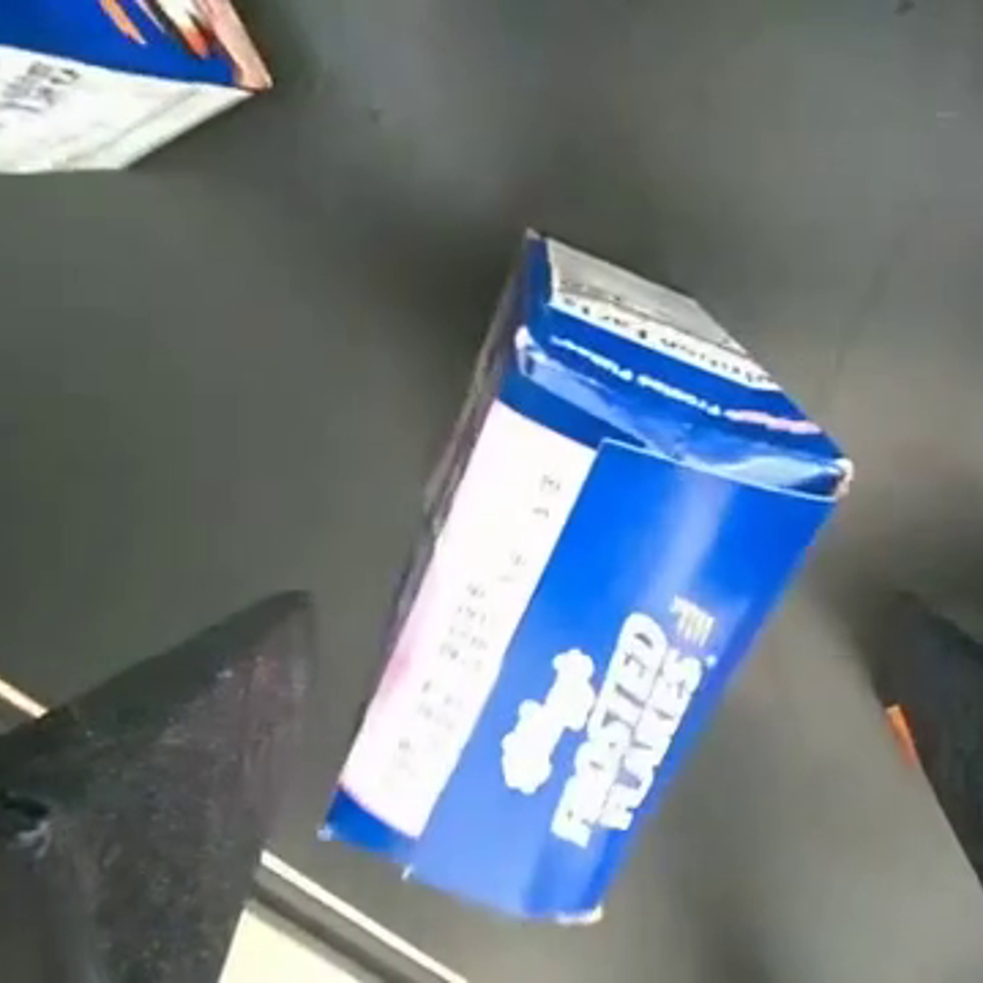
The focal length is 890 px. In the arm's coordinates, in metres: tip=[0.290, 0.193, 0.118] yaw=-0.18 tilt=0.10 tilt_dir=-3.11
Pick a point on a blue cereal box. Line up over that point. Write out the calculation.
Blue cereal box: pixel (599, 629)
Where the gripper would land: (621, 636)
Offset right in the picture ≈ -0.003 m
Offset up in the picture ≈ 0.006 m
Picture right, in the arm's axes = (cos(yaw), sin(yaw)) = (cos(-0.18), sin(-0.18)) = (0.984, -0.179)
Picture up, in the arm's axes = (-sin(yaw), cos(yaw)) = (0.179, 0.984)
Move = offset right × picture right + offset up × picture up = -0.003 × (0.984, -0.179) + 0.006 × (0.179, 0.984) = (-0.002, 0.006) m
New position = tip + move = (0.290, 0.193) + (-0.002, 0.006) = (0.288, 0.199) m
Length of the move = √((-0.002)² + 0.006²) = 0.006 m
Lined up before moving (within 0.02 m)? 0.006 < 0.02, so yes
